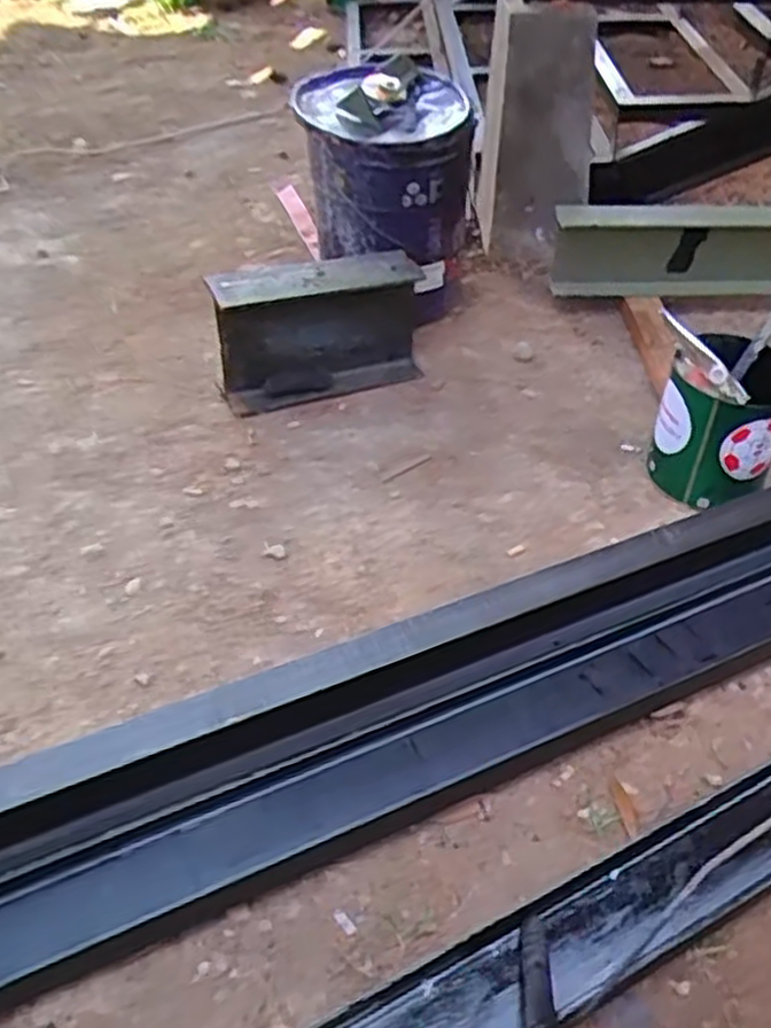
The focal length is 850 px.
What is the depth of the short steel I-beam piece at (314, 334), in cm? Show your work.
Opposite edges: (214, 314), (424, 278)
Actual span ~ 35.1 cm
Span in pixels = sqrt((424 - 214)**2 + (314 - 278)**2) = 213 px
Depth = focal length * actual span / span in pixels = 850 * 35.1 / 213 = 140.1 cm
